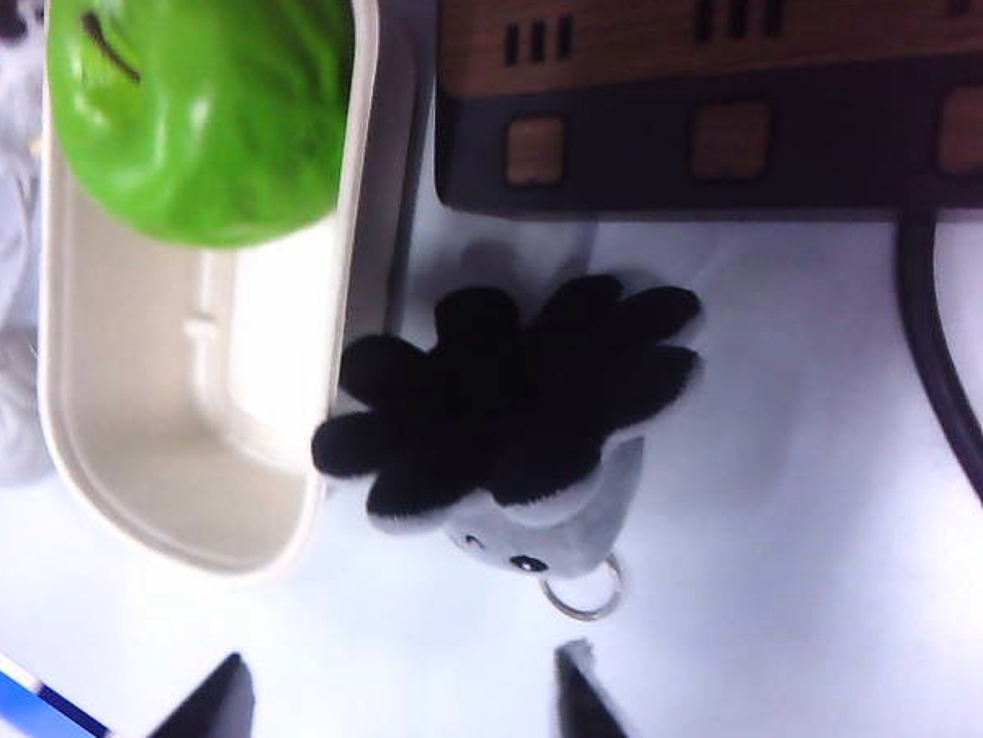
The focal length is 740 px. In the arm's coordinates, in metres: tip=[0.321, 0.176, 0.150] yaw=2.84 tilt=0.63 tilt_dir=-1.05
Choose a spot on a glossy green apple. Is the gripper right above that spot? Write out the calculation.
Glossy green apple: at (200, 89)
Spot straight below the gripper: (595, 503)
Error right in the picture ≈ -0.080 m
Error up in the picture ≈ 0.087 m
Picture right, in the arm's axes = (cos(yaw), sin(yaw)) = (cos(2.84), sin(2.84)) = (-0.955, 0.297)
Picture up, in the arm's axes = (-sin(yaw), cos(yaw)) = (-0.297, -0.955)
Move = error right × picture right + error up × picture up = -0.080 × (-0.955, 0.297) + 0.087 × (-0.297, -0.955) = (0.051, -0.107) m
Goal = tip + move = (0.321, 0.176) + (0.051, -0.107) = (0.372, 0.069) m
Length of the move = √(0.051² + (-0.107)²) = 0.119 m
Lined up (within 0.02 m)? 0.119 ≥ 0.02, so no
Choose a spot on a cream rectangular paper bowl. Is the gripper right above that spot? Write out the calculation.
Cream rectangular paper bowl: at (188, 370)
Spot straight below the gripper: (595, 503)
Error right in the picture ≈ -0.169 m
Error up in the picture ≈ 0.011 m
Picture right, in the arm's axes = (cos(yaw), sin(yaw)) = (cos(2.84), sin(2.84)) = (-0.955, 0.297)
Picture up, in the arm's axes = (-sin(yaw), cos(yaw)) = (-0.297, -0.955)
Move = error right × picture right + error up × picture up = -0.169 × (-0.955, 0.297) + 0.011 × (-0.297, -0.955) = (0.158, -0.061) m
Goal = tip + move = (0.321, 0.176) + (0.158, -0.061) = (0.479, 0.115) m
Length of the move = √(0.158² + (-0.061)²) = 0.169 m
Lined up (within 0.02 m)? 0.169 ≥ 0.02, so no
